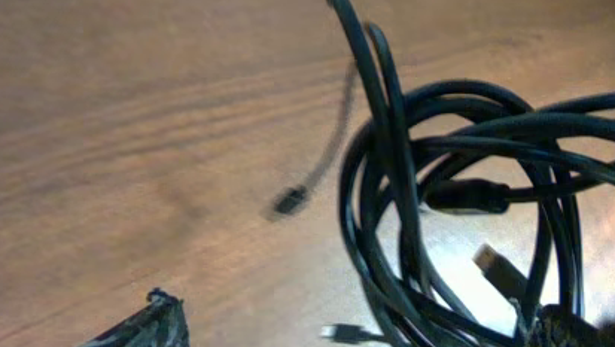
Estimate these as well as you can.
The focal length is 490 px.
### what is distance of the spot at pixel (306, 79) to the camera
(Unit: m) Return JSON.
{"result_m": 0.382}

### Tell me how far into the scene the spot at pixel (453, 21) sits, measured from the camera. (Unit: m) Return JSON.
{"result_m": 0.474}

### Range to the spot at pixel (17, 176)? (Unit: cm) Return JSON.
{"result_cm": 28.7}

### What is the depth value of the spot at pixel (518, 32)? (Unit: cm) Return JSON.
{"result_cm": 51.9}

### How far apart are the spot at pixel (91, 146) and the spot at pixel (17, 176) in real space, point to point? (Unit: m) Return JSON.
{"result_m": 0.040}

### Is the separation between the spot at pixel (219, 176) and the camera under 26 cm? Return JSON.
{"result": false}

